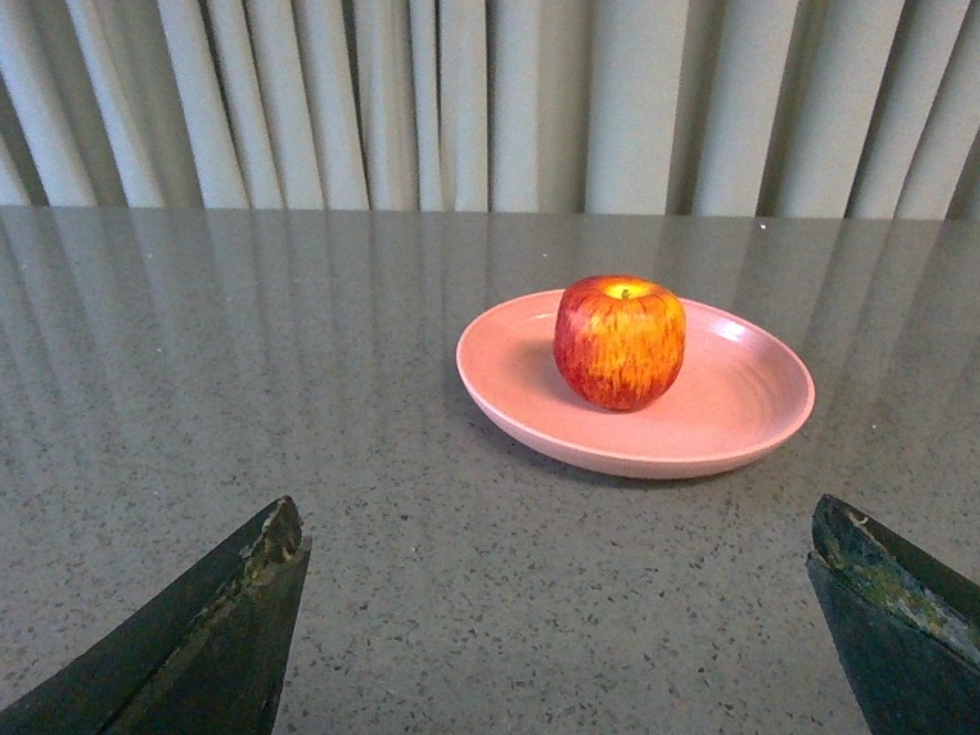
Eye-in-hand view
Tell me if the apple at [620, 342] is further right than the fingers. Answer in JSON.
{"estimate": true}
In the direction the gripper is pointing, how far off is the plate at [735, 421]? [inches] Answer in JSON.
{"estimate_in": 7.7}
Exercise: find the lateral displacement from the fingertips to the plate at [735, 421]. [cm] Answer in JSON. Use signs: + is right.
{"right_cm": 12.4}
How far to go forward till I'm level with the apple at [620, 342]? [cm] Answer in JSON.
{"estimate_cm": 19.1}
